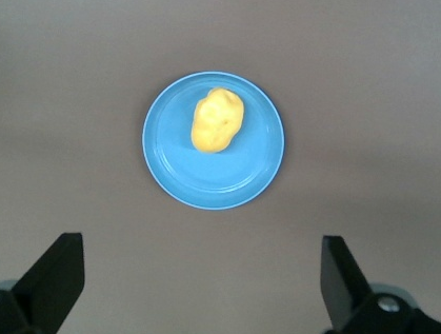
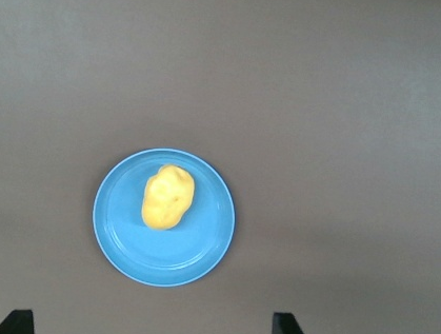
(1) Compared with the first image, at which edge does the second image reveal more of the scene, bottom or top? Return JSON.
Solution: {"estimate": "top"}
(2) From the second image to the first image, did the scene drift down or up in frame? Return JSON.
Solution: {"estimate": "up"}
